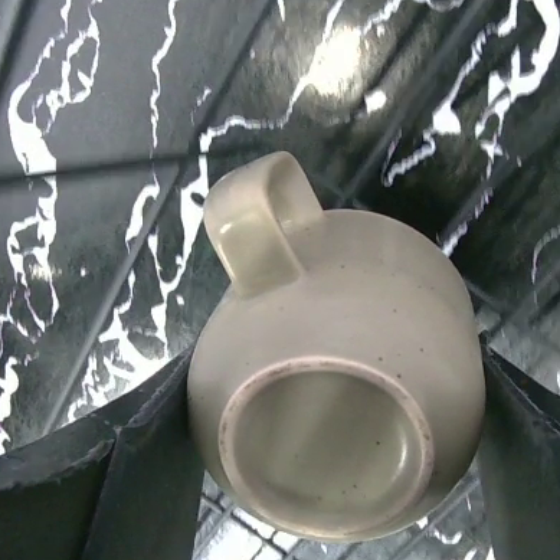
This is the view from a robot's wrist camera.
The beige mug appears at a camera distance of 9.7 centimeters.
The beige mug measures 5.8 centimeters across.
